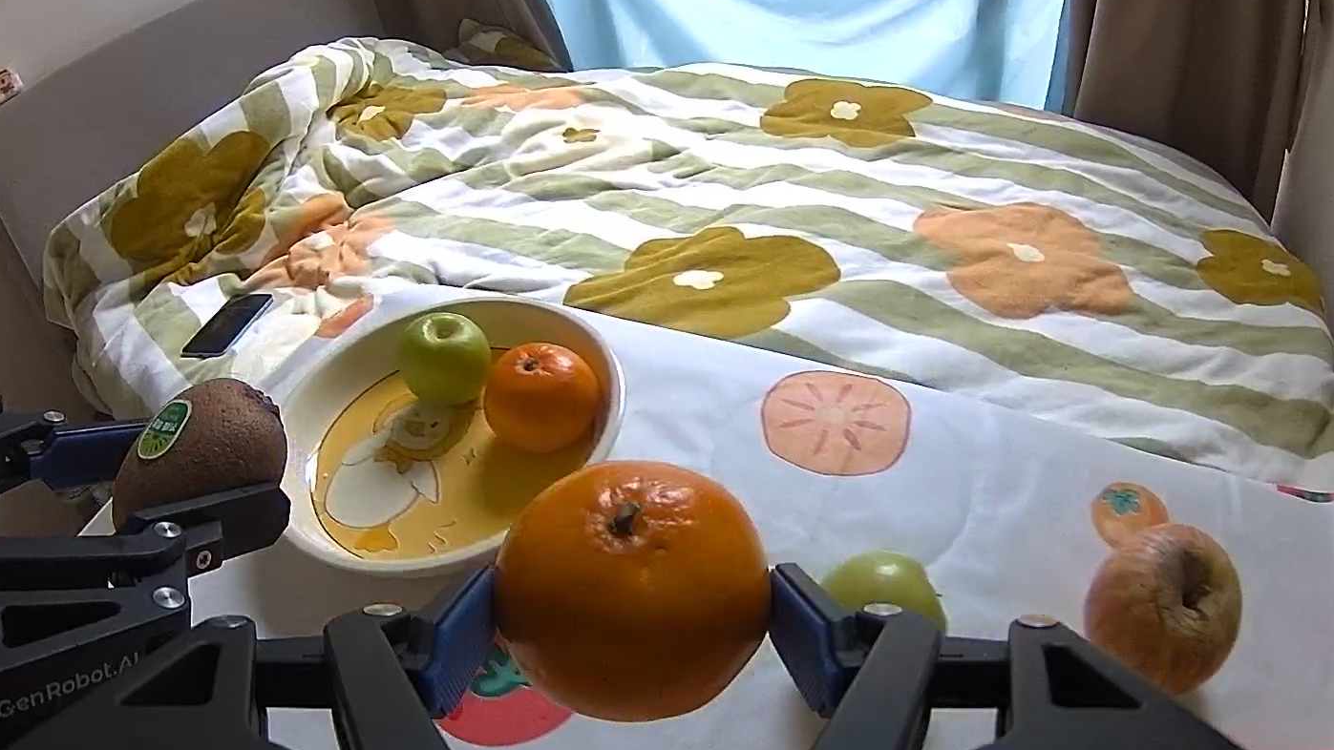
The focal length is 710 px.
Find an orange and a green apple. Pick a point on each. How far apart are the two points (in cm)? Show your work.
Orange: pixel (629, 576), depth: about 11.8 cm
Green apple: pixel (444, 352), depth: about 37.6 cm
Offset in the image plane: about 11.4 cm
Depth offset = 37.6 - 11.8 = 25.8 cm
Straight-line distance = sqrt(offset in the image plane^2 + depth offset^2) = sqrt(11.4^2 + 25.8^2) = 28.2 cm
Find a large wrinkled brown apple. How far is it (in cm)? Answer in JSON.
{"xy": [1166, 597], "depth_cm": 20.3}
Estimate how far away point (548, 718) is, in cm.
26.9
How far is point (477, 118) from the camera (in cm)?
117.7
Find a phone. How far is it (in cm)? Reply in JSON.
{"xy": [237, 313], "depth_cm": 88.9}
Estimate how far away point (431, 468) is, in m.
0.371
